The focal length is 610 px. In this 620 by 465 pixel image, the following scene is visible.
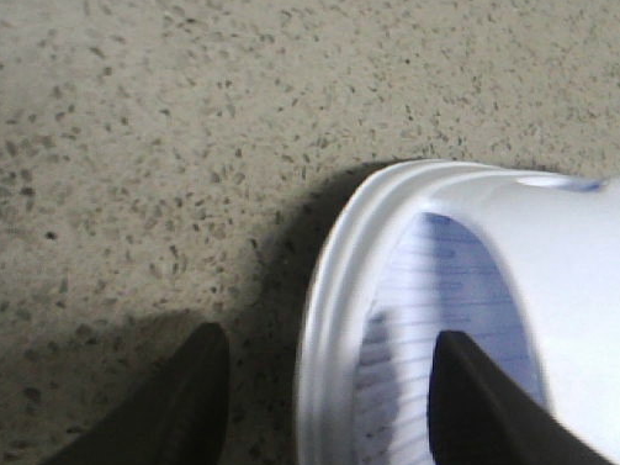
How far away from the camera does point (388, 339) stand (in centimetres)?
13.2

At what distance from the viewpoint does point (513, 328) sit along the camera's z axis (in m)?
0.136

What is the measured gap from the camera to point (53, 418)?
0.375 feet

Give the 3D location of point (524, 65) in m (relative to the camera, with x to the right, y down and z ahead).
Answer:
(0.078, -0.061, 0.216)

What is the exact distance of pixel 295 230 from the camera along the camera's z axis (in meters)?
0.149

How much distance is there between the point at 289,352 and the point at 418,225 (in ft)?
0.138

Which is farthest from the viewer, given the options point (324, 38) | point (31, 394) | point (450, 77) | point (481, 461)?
point (450, 77)

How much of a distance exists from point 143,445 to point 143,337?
0.169 ft

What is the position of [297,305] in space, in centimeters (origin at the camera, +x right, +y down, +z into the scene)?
(-0.3, 1.7, 14.7)

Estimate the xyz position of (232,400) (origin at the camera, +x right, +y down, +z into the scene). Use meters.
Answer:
(-0.017, 0.036, 0.134)

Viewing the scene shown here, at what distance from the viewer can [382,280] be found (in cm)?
13.1

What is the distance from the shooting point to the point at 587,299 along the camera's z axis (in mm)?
134

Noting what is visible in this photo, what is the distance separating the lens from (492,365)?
0.100m

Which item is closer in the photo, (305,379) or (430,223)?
(305,379)

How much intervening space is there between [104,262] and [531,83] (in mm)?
165

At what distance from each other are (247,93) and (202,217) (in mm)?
34

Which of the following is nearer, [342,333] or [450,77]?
[342,333]

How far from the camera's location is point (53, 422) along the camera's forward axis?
11.4 cm

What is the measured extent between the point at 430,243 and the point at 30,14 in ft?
0.319

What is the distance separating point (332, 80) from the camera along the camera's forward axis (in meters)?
0.163

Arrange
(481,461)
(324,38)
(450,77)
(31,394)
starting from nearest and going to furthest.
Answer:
(481,461) → (31,394) → (324,38) → (450,77)

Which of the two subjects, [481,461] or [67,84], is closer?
[481,461]

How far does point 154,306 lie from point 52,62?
0.053m
